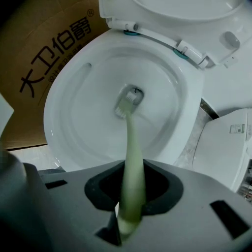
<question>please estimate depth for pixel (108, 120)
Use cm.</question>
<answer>27.9 centimeters.</answer>
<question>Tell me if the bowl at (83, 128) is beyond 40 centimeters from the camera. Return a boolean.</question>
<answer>False</answer>
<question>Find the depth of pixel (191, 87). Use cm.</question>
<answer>12.7 centimeters.</answer>
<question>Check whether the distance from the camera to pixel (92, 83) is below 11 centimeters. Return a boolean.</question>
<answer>False</answer>
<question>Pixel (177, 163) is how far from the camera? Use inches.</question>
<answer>19.7 inches.</answer>
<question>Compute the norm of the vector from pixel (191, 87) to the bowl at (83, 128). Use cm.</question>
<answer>32.0 centimeters.</answer>
